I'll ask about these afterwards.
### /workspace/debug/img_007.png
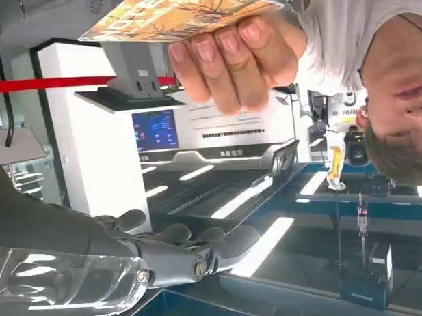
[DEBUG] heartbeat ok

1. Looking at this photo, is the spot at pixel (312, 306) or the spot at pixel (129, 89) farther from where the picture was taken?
The spot at pixel (312, 306).
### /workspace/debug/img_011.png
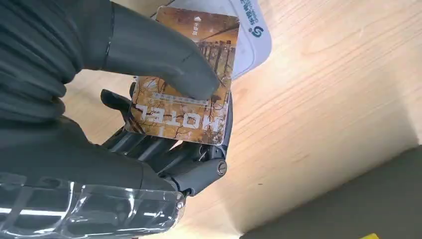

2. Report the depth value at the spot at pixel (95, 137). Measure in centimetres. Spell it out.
Twenty-five centimetres.
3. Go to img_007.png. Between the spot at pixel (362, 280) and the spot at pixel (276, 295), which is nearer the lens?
The spot at pixel (362, 280).
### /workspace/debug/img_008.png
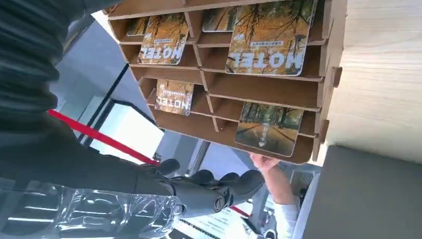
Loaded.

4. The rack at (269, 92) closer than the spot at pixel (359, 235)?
Yes.
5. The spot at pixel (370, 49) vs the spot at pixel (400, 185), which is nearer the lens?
The spot at pixel (370, 49).
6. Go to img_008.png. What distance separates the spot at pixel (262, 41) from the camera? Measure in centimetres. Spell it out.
Fifteen centimetres.
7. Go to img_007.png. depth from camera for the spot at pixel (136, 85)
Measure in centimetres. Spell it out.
One hundred thirty-nine centimetres.
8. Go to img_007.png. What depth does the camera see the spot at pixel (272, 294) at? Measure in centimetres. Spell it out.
Two hundred thirty-seven centimetres.
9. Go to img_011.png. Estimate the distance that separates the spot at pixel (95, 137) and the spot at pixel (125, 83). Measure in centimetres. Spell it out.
Nine centimetres.
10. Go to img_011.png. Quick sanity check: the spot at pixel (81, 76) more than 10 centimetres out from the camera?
Yes.
